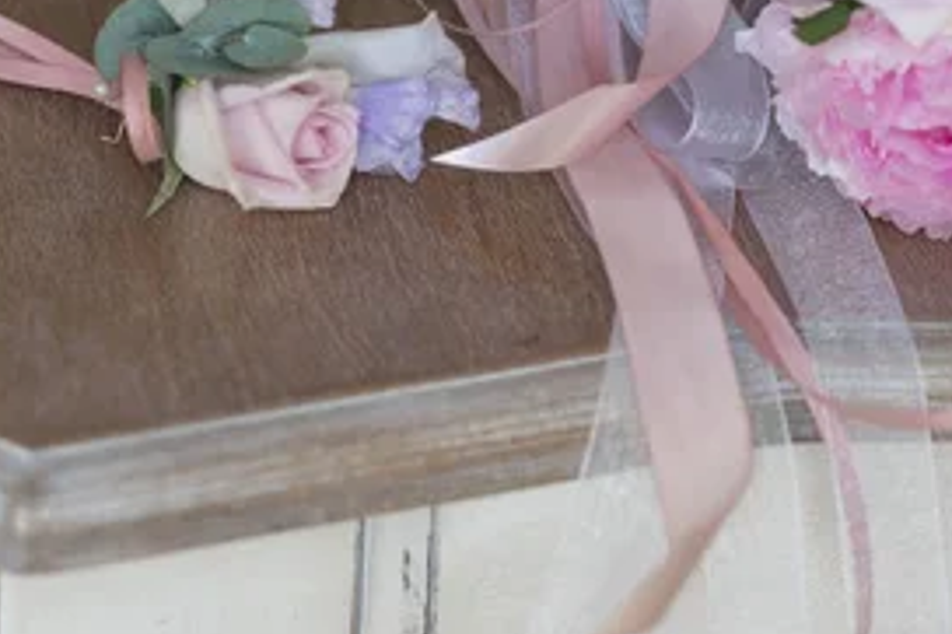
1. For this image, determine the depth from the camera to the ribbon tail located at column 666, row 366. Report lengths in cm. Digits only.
111.9
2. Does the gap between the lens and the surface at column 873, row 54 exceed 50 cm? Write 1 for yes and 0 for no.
1
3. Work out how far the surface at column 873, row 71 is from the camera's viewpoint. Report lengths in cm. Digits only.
113.6
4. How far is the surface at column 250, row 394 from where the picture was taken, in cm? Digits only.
110.9
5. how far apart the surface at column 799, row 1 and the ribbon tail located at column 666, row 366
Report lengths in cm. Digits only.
10.5
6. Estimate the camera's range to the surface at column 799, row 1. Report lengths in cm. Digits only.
115.5
